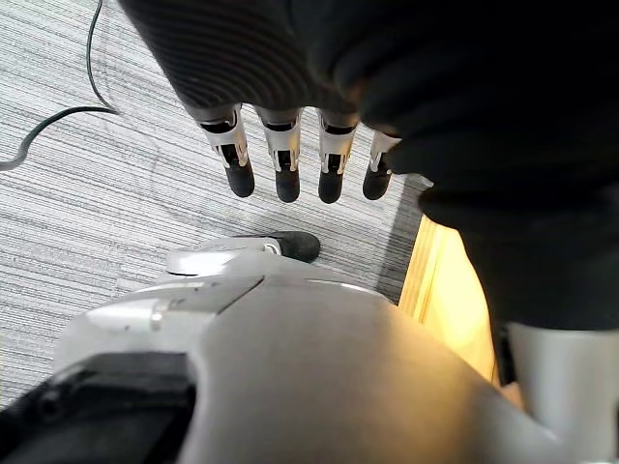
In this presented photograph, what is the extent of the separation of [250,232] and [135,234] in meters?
0.200

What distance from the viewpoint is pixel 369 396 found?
61 mm

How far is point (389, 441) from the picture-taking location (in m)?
0.052

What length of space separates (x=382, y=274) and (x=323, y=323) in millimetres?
578

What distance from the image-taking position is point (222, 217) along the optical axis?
1.851ft

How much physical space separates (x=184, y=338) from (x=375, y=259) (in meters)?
0.586

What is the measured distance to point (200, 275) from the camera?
254mm

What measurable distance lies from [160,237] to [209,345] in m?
0.535

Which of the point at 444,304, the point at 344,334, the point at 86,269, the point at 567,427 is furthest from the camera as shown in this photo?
the point at 86,269

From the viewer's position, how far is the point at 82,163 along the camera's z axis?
50.2 centimetres

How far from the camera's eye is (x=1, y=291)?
47.0cm

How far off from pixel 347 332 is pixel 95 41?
2.275 ft

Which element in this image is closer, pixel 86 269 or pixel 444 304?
pixel 444 304

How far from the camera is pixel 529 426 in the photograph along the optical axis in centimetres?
6.0

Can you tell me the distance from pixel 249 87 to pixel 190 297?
0.070 metres

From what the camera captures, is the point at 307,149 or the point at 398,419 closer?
the point at 398,419

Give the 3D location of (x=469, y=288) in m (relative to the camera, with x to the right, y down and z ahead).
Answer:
(0.233, 0.072, 0.450)

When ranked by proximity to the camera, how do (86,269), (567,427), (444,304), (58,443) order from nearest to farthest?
1. (58,443)
2. (567,427)
3. (444,304)
4. (86,269)

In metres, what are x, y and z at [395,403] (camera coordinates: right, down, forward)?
(0.016, 0.034, 0.061)

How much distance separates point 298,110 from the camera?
0.398 ft

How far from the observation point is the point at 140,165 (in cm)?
52.6

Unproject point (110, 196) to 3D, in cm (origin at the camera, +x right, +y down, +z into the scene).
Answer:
(-36.1, -7.8, 51.2)

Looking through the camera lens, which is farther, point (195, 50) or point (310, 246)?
point (310, 246)
